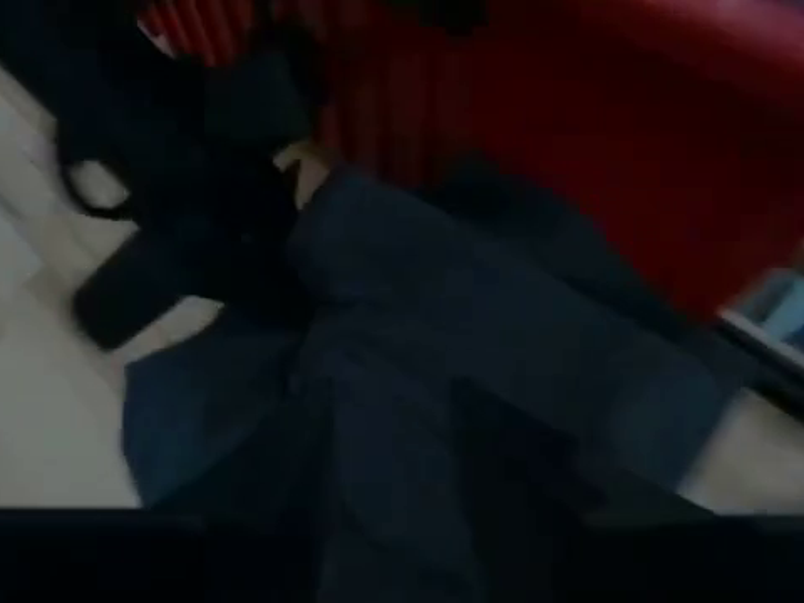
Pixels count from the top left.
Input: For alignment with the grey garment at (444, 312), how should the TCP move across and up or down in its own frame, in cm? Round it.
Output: right: 4 cm, then down: 4 cm
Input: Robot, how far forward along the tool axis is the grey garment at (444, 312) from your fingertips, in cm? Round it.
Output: around 14 cm
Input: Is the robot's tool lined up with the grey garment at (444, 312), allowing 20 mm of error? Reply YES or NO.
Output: NO
